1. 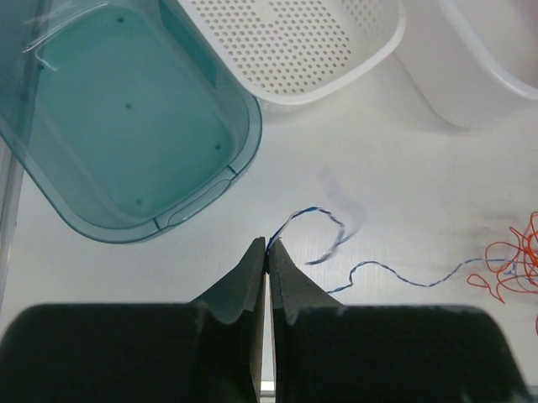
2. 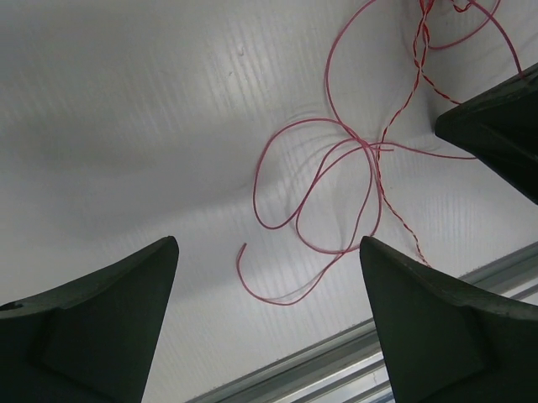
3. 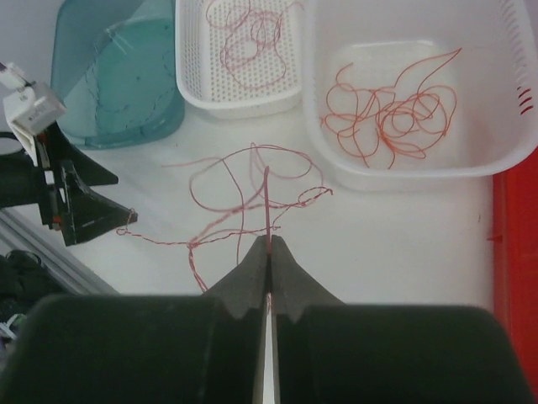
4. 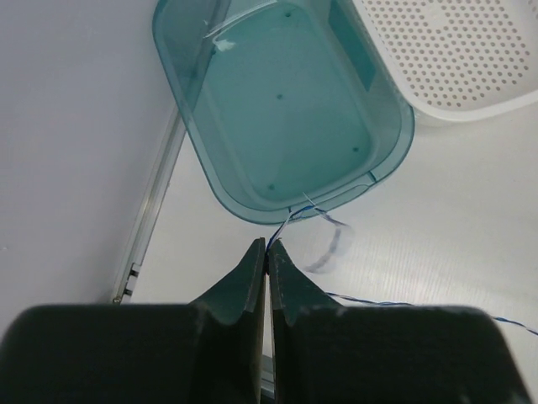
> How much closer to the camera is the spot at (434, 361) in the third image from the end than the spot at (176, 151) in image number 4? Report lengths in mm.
445mm
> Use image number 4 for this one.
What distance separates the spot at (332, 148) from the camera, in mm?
~458mm
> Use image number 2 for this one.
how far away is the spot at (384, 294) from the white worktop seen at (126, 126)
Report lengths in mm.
~140mm
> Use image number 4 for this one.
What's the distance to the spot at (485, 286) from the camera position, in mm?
~396mm
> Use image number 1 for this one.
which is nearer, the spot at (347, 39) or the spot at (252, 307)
the spot at (252, 307)
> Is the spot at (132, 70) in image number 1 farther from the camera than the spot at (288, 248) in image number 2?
yes
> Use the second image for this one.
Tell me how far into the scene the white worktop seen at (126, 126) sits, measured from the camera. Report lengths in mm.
~162mm
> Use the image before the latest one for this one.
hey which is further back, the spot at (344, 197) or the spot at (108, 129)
the spot at (108, 129)
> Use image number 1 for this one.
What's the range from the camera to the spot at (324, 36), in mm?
~484mm
